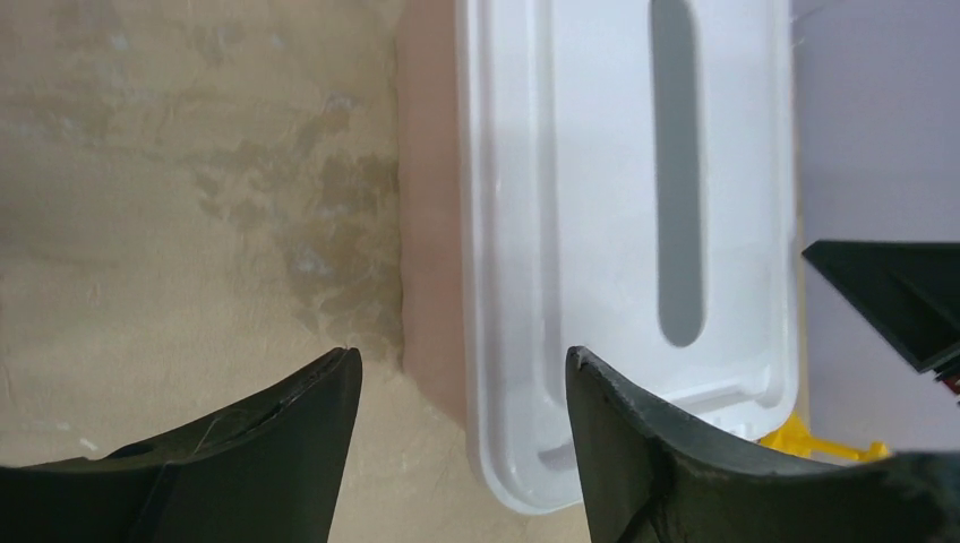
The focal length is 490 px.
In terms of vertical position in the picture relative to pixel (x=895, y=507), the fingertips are further up.
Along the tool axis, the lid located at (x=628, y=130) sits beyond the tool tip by 10.6 cm.
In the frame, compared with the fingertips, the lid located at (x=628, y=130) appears higher.
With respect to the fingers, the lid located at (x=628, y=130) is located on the right.
